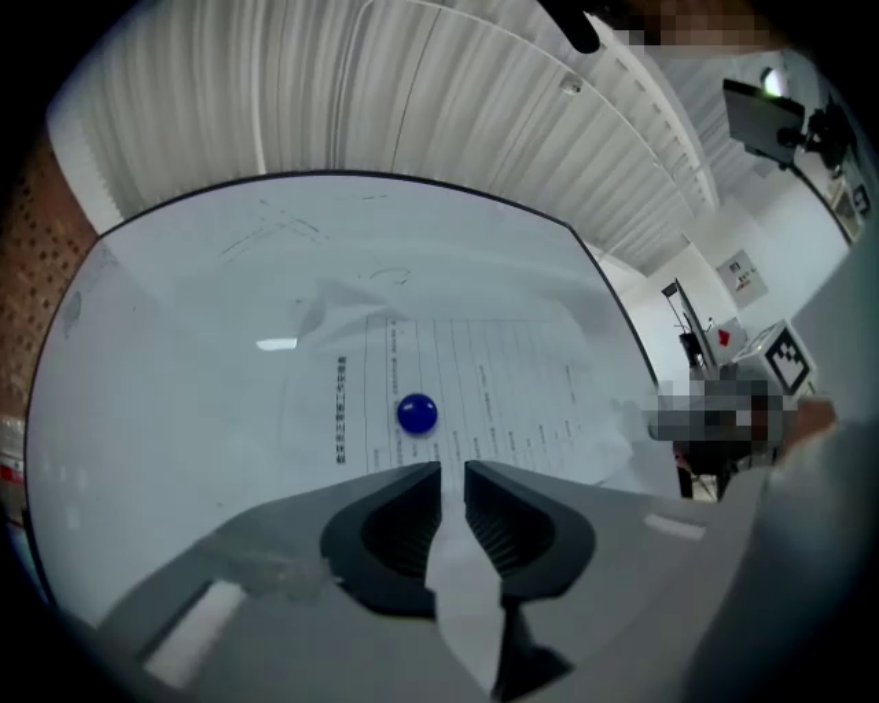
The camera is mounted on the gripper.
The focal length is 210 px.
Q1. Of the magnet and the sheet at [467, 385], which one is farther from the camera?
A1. The sheet.

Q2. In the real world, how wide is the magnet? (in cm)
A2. 3.2 cm.

